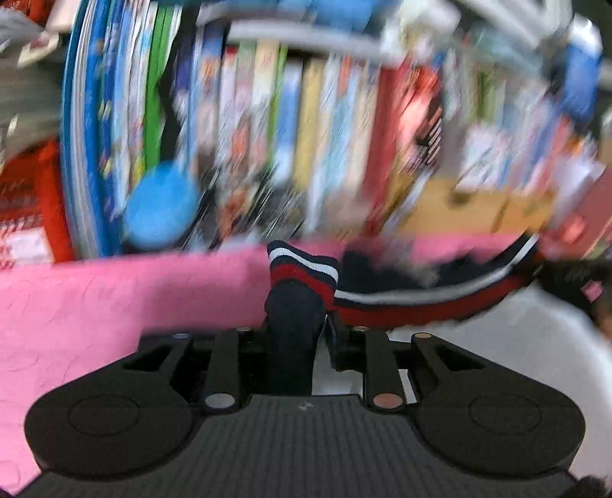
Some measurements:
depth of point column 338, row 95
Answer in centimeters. about 29.3 cm
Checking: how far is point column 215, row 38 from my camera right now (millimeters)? about 211 mm
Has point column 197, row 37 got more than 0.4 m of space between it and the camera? no
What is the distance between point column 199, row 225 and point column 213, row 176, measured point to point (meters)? about 0.053 m
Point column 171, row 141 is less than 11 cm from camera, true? no
